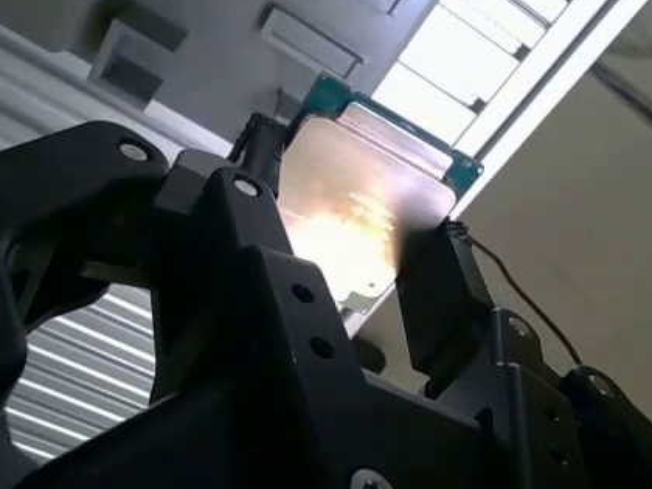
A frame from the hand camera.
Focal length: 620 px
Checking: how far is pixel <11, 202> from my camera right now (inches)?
3.2 inches
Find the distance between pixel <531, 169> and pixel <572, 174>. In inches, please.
3.5 inches
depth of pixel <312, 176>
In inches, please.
5.5 inches
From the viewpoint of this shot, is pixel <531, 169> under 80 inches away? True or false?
true
